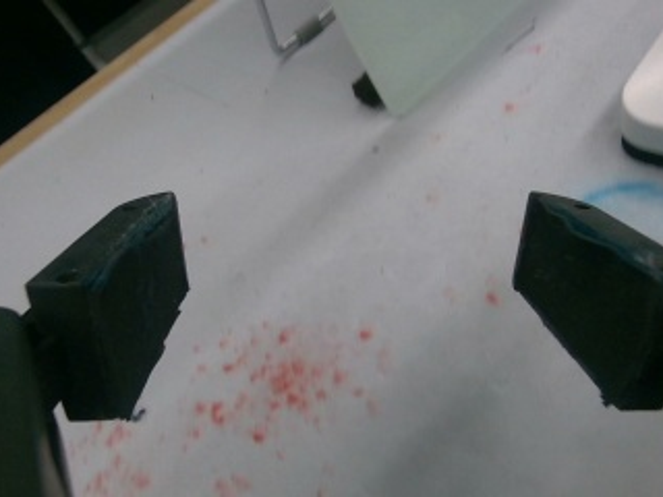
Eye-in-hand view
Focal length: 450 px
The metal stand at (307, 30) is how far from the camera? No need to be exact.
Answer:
30 cm
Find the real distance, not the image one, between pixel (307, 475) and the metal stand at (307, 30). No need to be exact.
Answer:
27 cm
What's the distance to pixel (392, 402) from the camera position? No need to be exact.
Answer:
15 cm
